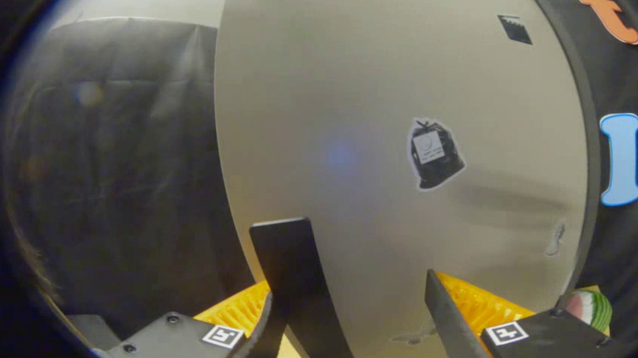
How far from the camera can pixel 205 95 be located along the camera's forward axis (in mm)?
838

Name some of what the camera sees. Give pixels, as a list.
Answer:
- black bag (435,154)
- black bar handle (298,289)

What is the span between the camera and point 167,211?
69.5cm

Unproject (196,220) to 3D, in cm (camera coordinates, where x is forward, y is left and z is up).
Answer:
(76.5, 43.1, -15.9)

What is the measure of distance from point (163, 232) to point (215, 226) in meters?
0.21

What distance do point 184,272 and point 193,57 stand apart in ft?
2.98

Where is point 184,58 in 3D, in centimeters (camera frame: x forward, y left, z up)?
(75.5, 56.8, 52.8)

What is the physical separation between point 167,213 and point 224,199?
233 millimetres

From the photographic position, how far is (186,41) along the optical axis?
746 millimetres

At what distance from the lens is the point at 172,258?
66.8cm

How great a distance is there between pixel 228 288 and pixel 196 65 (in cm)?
97.7

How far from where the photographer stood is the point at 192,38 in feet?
2.51

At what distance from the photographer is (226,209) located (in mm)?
859

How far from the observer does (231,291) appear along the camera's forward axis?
0.79 metres

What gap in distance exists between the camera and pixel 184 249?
2.335ft
